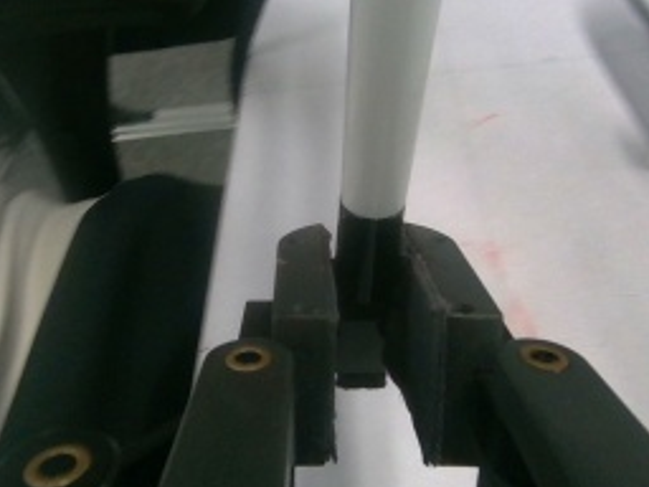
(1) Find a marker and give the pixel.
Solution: column 391, row 77
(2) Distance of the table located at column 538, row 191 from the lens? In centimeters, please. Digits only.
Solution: 22.5
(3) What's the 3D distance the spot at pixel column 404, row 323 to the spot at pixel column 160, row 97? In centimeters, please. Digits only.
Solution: 147.4
